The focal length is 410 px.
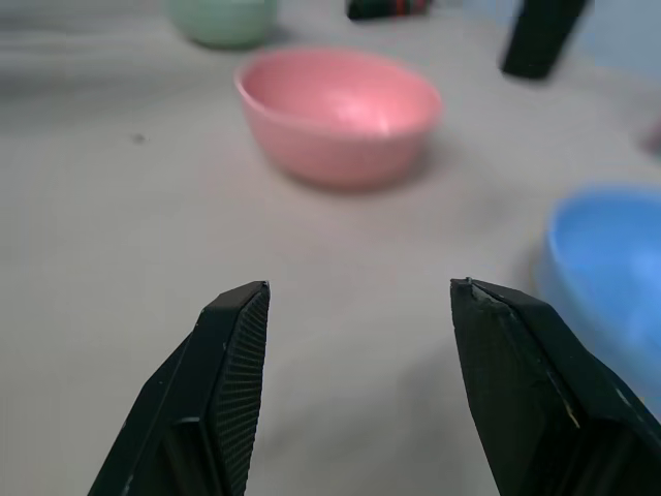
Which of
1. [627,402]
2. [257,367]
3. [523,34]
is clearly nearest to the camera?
[627,402]

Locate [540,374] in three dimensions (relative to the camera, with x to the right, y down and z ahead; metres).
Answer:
(0.033, 0.019, 0.061)

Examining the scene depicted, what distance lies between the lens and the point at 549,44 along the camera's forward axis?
0.45 metres

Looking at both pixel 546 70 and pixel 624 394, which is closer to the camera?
pixel 624 394

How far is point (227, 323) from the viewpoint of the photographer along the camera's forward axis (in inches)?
2.86

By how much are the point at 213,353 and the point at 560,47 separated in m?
0.53

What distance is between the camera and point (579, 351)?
6.4cm

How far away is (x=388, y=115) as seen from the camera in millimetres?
315

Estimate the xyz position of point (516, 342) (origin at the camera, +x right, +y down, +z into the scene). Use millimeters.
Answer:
(32, 16, 68)

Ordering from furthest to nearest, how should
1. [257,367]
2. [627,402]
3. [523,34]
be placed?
1. [523,34]
2. [257,367]
3. [627,402]

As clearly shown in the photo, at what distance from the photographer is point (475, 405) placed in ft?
0.28

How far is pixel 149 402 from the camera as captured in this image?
2.43 inches

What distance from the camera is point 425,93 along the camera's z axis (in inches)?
11.46

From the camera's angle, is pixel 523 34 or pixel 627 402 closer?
pixel 627 402

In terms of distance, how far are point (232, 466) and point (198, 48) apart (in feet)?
1.49

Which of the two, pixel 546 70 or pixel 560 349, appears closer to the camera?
pixel 560 349

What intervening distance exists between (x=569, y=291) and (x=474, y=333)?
89mm

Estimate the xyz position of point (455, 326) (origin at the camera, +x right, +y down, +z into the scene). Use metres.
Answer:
(0.032, 0.019, 0.100)

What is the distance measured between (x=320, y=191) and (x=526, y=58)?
13.85 inches

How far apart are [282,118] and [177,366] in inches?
7.19

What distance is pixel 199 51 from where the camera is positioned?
16.70 inches

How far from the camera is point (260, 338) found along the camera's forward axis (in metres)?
0.09

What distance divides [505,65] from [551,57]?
1.86 inches
